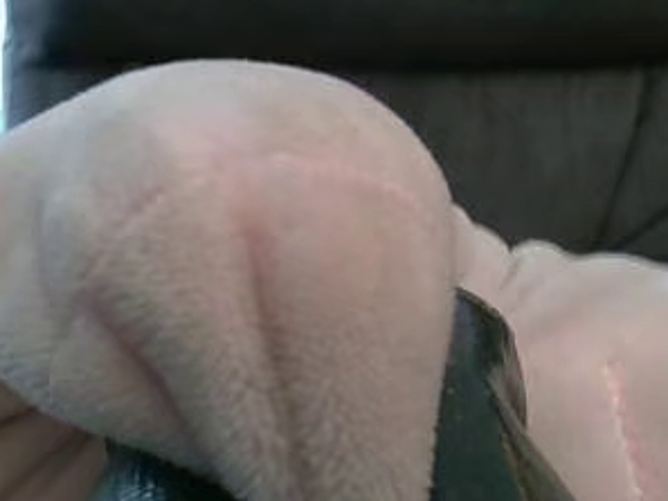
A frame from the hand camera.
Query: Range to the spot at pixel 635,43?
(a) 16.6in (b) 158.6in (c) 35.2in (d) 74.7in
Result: (c) 35.2in
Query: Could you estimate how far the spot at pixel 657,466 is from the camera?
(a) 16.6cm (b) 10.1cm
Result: (b) 10.1cm
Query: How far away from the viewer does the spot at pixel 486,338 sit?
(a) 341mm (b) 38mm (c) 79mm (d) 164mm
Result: (c) 79mm
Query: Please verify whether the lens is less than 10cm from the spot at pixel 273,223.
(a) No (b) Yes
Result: (b) Yes
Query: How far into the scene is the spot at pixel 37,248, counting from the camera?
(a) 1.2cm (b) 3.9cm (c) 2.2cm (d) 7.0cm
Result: (d) 7.0cm
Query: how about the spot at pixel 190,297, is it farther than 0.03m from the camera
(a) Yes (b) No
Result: (a) Yes
